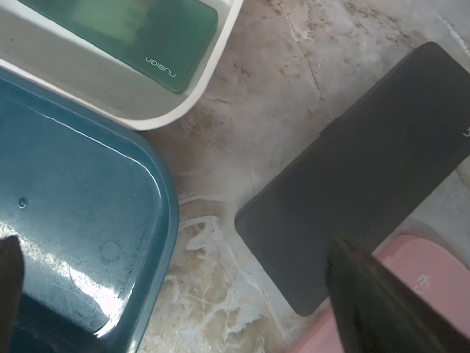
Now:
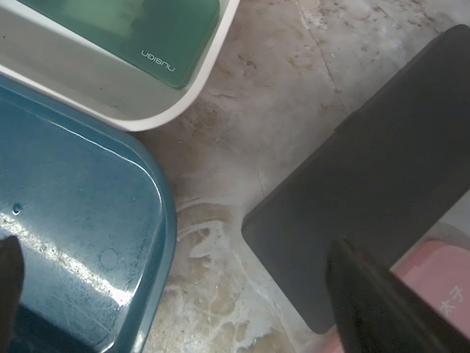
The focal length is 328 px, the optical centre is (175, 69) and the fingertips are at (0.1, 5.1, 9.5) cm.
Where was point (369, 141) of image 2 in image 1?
[349, 144]
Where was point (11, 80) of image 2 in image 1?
[24, 80]
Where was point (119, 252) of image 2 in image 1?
[120, 244]
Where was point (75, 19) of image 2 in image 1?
[82, 25]
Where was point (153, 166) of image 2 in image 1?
[158, 162]
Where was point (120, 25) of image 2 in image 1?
[125, 32]
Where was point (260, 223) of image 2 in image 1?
[252, 217]
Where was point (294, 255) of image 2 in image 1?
[282, 246]
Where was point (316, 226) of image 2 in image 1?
[302, 221]
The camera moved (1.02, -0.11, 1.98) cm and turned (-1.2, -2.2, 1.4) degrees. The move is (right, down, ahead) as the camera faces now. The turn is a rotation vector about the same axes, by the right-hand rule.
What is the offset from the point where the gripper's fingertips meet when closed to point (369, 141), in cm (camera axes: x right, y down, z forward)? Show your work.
Same point in image 1: (349, 144)
Lens distortion: small
Corrected for the turn = (349, 144) rotated by (1.2, 2.2, -1.4) degrees = (366, 134)
Shift in y = 134 - 141 = -7 px, too small to triangulate
Depth by eye ~ 20.8 cm
Right of the camera ~ 12.3 cm
Down from the camera ~ 4.3 cm
From the fingertips = (right, down, depth) - fingertips = (12.3, 4.3, 20.8) - (0.1, 5.1, 9.5) = (12.2, -0.8, 11.3) cm
Between the fingers? no
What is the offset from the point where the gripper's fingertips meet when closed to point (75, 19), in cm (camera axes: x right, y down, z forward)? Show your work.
Same point in image 1: (82, 25)
Lens distortion: small
Corrected for the turn = (82, 25) rotated by (1.2, 2.2, -1.4) degrees = (94, 21)
Shift in x = 94 - 75 = 19 px
Pixels from centre = 94 - 175 = -81 px
Depth = (focal length * move right - pixels from centre * move ahead) / shift = (328 * 1.02 - (-81) * 1.98) / 19 = (334.56 - (-160.38)) / 19 = 494.94 / 19 = 26.0 cm
Right of the camera ~ -8.0 cm
Down from the camera ~ -3.7 cm
From the fingertips = (right, down, depth) - fingertips = (-8.0, -3.7, 26.0) - (0.1, 5.1, 9.5) = (-8.1, -8.8, 16.5) cm
Between the fingers? no
